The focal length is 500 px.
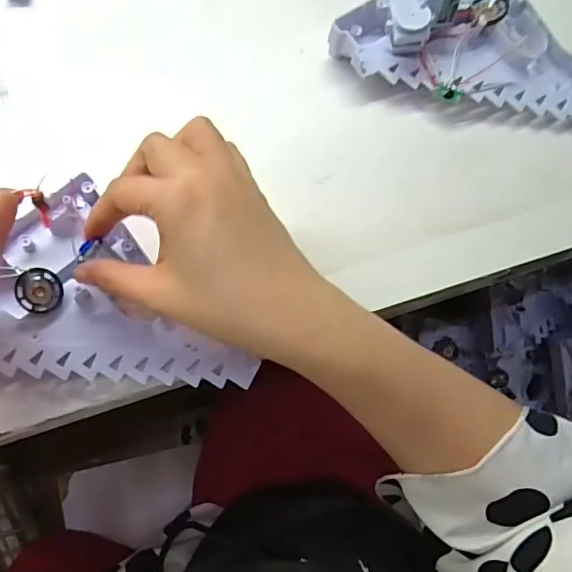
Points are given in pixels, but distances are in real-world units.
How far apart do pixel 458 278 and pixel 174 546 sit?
0.998 ft

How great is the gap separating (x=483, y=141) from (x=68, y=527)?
538 mm

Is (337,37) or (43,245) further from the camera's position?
(337,37)

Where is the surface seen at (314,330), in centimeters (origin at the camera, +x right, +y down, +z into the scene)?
(1.2, 2.2, 23.2)

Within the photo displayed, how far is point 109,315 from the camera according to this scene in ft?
0.93

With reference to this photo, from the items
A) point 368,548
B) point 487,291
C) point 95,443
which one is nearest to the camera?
point 368,548

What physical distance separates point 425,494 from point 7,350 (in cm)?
25.7

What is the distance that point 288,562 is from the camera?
1.093 feet

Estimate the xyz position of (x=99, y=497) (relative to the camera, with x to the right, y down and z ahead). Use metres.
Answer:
(-0.212, 0.242, 0.525)

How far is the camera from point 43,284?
27.5 centimetres

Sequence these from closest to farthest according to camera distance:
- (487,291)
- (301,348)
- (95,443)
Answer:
(301,348), (487,291), (95,443)

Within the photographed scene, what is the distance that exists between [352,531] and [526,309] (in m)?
0.43

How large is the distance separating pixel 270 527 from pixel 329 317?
20.8 cm

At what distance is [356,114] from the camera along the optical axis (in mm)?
374

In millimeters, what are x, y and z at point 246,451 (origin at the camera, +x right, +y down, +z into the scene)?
(-41, 171, 497)

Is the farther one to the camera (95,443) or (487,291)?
(95,443)

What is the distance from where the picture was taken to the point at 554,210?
1.195 feet

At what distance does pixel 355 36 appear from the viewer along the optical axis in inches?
14.54

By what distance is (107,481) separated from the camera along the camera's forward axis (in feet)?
1.75

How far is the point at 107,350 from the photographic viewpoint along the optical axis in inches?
10.91

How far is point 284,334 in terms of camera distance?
22.8 centimetres

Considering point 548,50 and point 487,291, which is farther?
point 487,291

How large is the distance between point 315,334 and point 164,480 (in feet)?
1.34
